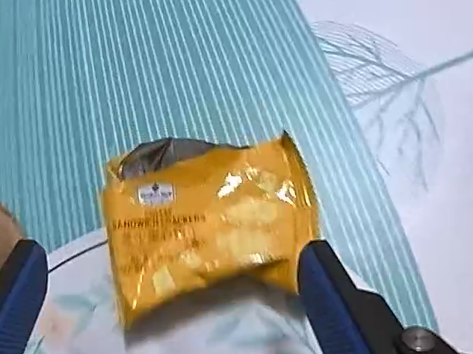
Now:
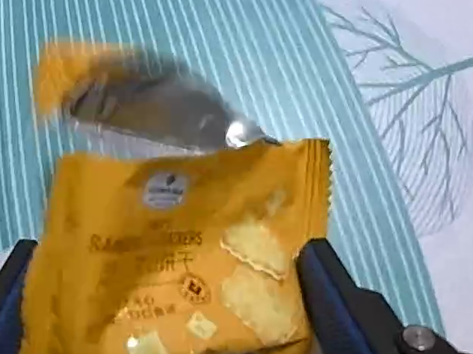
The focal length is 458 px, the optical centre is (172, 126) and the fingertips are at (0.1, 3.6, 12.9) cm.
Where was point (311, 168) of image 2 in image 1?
[294, 157]
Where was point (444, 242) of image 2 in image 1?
[419, 211]
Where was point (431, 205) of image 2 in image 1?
[406, 183]
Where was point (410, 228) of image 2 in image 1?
[390, 202]
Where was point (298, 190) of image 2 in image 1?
[290, 172]
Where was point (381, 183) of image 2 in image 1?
[365, 168]
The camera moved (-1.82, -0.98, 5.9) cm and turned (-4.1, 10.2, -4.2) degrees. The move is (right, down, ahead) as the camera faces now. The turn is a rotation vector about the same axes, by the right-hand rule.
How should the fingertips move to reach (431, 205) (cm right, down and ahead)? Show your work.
Match in image 1: (406, 183)
Lens distortion: noticeable, but triangulation still works here
Corrected for the turn = (406, 183) rotated by (4.1, -10.2, 4.2) degrees = (306, 160)
Parallax in x = 306 − 431 = -125 px
Pixels from centre = 306 − 172 = 134 px
Depth = (focal length × move right − pixels from centre × move ahead) ÷ parallax = (458 × (-1.82) − 134 × 5.9) ÷ (-125) = (-833.56 − 790.6) ÷ (-125) = -1624.16 ÷ (-125) = 13.0 cm
Right of the camera ≈ 8.4 cm
Down from the camera ≈ 2.6 cm
Offset = (right, down, depth) − fingertips = (8.4, 2.6, 13.0) − (0.1, 3.6, 12.9) = (8.3, -1.0, 0.1) cm
Is that point where the fingertips would close? no
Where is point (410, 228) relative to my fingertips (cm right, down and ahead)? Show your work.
Match in image 1: (390, 202)
Lens distortion: noticeable, but triangulation still works here
Corrected for the turn = (390, 202) rotated by (4.1, -10.2, 4.2) degrees = (291, 177)
Parallax in x = 291 − 410 = -119 px
Pixels from centre = 291 − 172 = 119 px
Depth = (focal length × move right − pixels from centre × move ahead) ÷ parallax = (458 × (-1.82) − 119 × 5.9) ÷ (-119) = (-833.56 − 702.1) ÷ (-119) = -1535.66 ÷ (-119) = 12.9 cm
Right of the camera ≈ 7.6 cm
Down from the camera ≈ 3.2 cm
Offset = (right, down, depth) − fingertips = (7.6, 3.2, 12.9) − (0.1, 3.6, 12.9) = (7.5, -0.4, 0.0) cm
Is that point where the fingertips would close? no
